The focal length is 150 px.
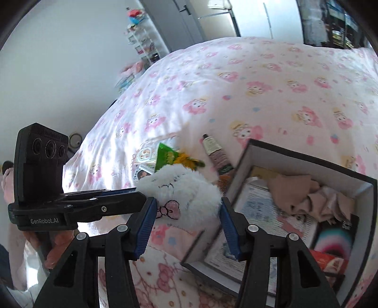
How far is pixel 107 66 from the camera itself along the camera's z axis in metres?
1.542

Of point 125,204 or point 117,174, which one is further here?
point 117,174

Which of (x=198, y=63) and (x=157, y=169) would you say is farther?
(x=198, y=63)

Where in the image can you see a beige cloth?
(300,189)

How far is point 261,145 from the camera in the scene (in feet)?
0.780

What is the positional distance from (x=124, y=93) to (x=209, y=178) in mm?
848

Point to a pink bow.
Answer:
[169,209]

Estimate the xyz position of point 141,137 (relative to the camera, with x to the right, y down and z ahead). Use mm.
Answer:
(-163, -90, 499)

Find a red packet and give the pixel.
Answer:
(330, 260)

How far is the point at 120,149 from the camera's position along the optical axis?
1.665 ft

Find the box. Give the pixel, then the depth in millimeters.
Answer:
(303,162), 197 millimeters

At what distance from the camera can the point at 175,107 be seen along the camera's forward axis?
1.709 feet

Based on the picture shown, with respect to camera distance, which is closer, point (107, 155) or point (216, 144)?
point (216, 144)

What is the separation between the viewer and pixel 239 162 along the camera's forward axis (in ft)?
0.761

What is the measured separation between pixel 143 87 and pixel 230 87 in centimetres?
52.7

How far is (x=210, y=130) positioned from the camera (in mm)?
406

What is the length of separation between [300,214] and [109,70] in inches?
95.40

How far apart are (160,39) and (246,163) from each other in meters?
2.917

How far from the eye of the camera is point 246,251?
6.0cm

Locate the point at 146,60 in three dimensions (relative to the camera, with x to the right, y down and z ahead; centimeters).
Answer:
(-67.0, -167.2, 190.1)

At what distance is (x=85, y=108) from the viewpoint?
152.2 cm
